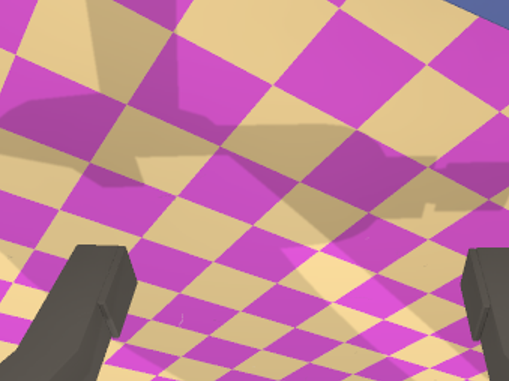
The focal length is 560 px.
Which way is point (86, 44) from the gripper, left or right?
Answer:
left
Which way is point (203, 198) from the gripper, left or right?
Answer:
left
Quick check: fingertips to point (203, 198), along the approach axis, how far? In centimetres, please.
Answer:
2.4 cm
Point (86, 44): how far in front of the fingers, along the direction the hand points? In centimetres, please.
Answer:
1.7 cm
